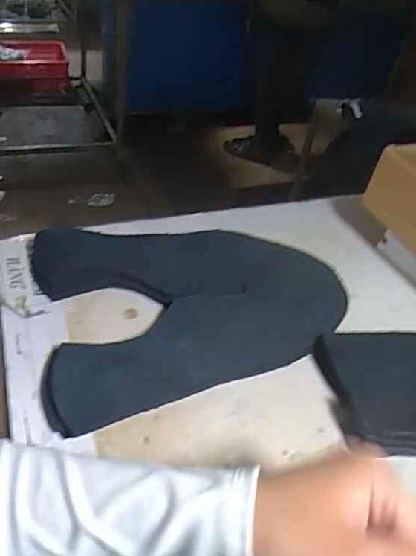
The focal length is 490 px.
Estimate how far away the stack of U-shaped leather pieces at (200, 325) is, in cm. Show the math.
Edge pixels: (49, 299), (340, 279)
Physical size ≈ 28.2 cm
Apparent size = sqrt((340 - 49)^2 + (299 - 279)^2) = 292 px
Distance = focal length * physical size / apparent size = 490 * 28.2 / 292 = 47.3 cm
